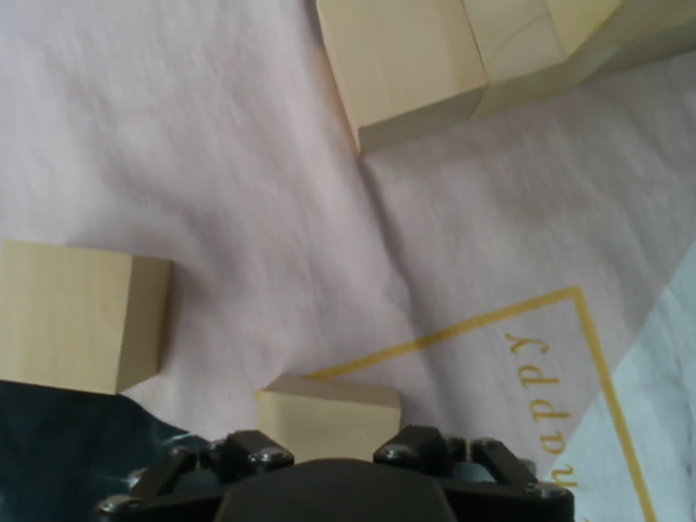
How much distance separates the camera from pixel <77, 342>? 28.0 centimetres
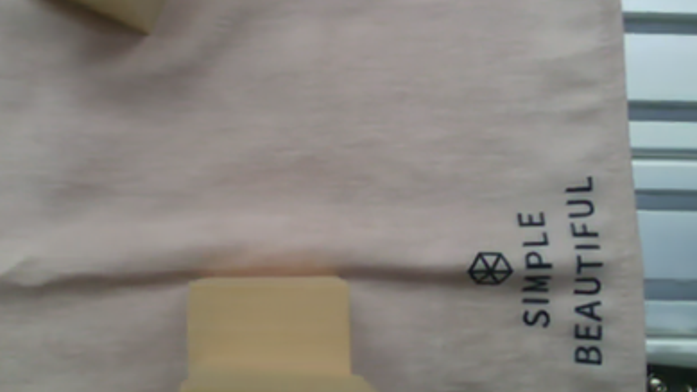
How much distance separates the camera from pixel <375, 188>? 35.9 centimetres
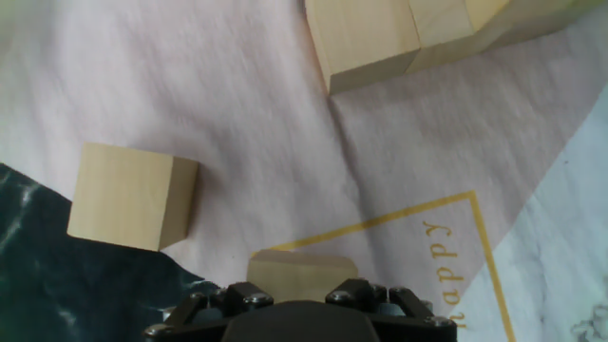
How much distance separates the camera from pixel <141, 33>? 33.1 centimetres
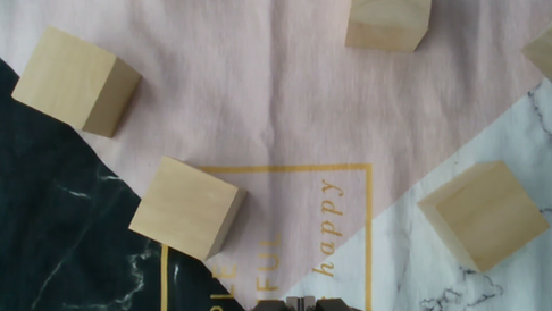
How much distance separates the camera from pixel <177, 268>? 42.7 centimetres
